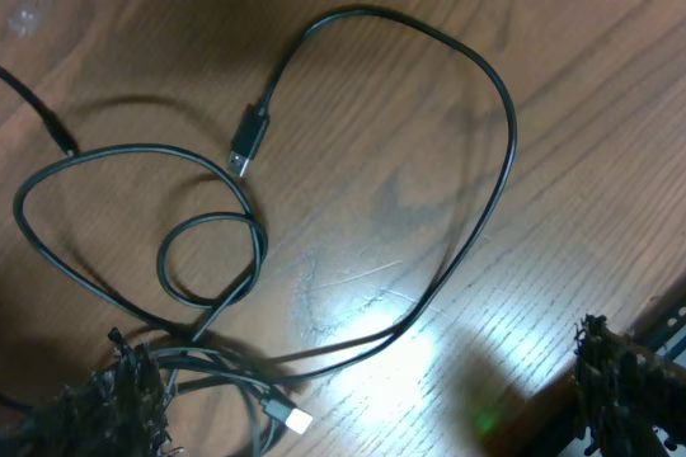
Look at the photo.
Hey, is the hand aimed at the small plug at (253, 126) to within about 0.03 m? (yes/no)

No

Work out how far the small plug at (253, 126) is from the camera's viewpoint. Answer in a sentence.

I'd estimate 0.254 m.

